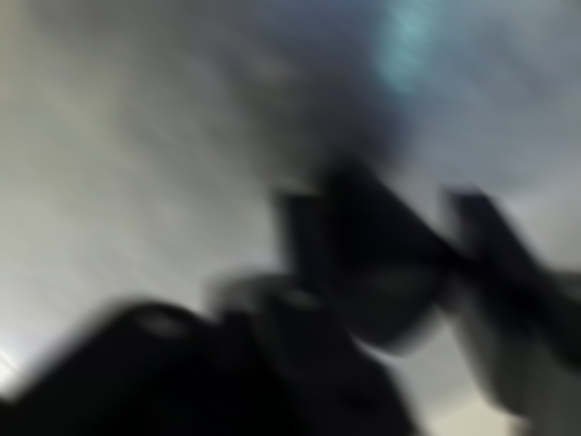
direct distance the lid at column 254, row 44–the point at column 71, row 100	32 mm.
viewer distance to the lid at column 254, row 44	158 mm.
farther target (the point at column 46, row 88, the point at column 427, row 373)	The point at column 427, row 373.
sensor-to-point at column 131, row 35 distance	152 mm.
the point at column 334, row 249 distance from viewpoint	157 mm.
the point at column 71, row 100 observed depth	157 mm.
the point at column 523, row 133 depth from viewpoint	180 mm.
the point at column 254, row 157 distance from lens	170 mm.
